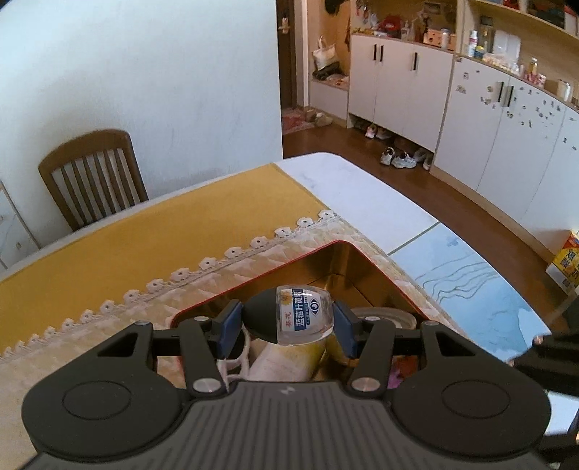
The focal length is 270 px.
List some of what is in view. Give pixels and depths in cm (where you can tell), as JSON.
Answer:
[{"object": "small clear bottle", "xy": [302, 312]}, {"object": "red tin", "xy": [340, 243], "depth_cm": 25.9}]

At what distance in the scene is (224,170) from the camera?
122.2cm

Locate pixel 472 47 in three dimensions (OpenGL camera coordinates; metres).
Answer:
(1.251, 1.310, -1.140)

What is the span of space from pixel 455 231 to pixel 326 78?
2.070m

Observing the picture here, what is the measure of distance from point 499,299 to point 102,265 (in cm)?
54.6

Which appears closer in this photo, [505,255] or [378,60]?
[505,255]

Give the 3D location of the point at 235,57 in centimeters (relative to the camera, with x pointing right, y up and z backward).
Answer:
(-21.3, 74.9, -90.5)

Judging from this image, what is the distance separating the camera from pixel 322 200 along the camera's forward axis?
0.412m

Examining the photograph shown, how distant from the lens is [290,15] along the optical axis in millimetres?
2123

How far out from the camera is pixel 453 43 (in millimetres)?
1219

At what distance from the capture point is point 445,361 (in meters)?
0.062

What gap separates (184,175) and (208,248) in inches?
35.74

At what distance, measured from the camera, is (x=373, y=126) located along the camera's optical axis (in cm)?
228.7

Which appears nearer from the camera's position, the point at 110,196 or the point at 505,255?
the point at 110,196

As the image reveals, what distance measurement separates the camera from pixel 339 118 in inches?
100.22

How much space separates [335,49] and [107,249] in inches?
119.38

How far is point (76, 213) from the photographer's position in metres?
0.884

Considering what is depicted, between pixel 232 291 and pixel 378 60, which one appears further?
pixel 378 60
